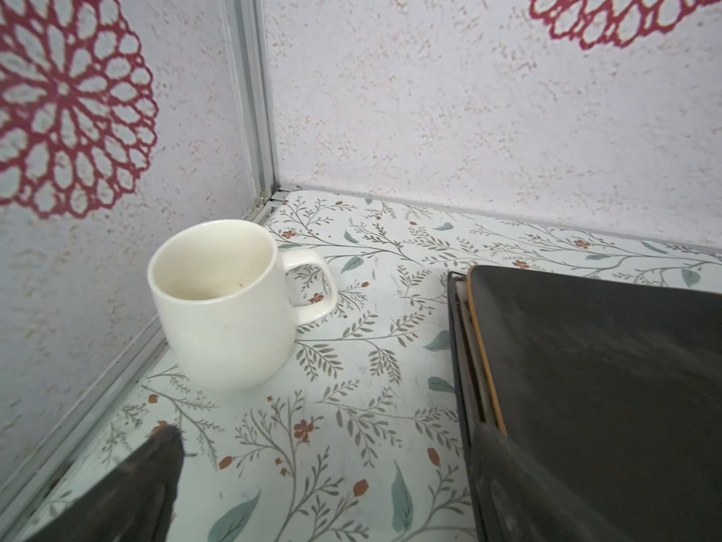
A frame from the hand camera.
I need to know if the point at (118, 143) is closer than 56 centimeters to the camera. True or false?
True
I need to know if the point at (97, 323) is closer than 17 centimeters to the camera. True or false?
False
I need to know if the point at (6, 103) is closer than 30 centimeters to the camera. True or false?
True
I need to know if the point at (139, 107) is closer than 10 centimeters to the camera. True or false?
False
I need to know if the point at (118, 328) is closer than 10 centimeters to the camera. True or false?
False
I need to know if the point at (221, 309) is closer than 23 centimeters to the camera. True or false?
True
